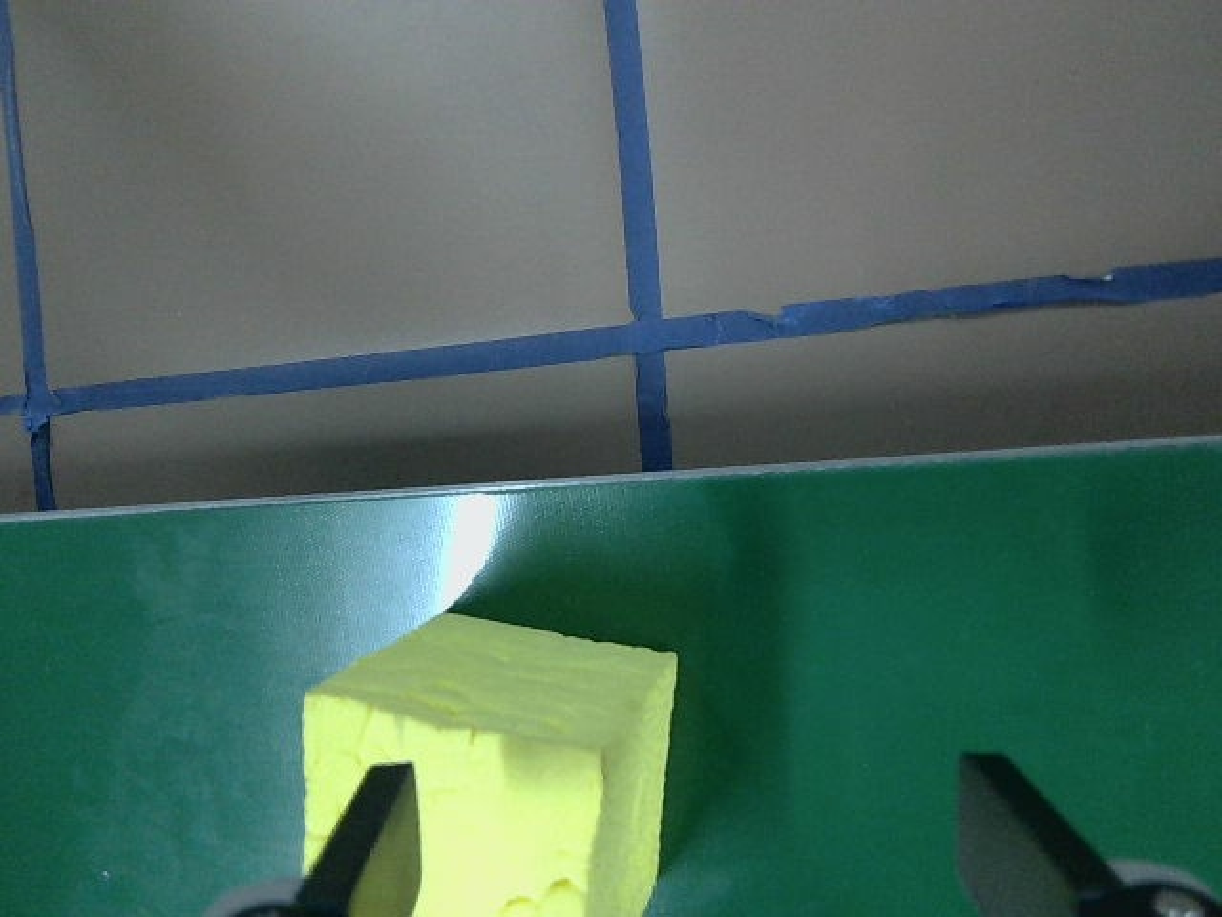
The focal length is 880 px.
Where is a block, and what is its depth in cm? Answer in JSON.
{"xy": [531, 730], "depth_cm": 16.9}
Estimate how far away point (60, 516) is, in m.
0.255
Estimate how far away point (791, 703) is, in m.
0.200
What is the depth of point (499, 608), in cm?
21.9
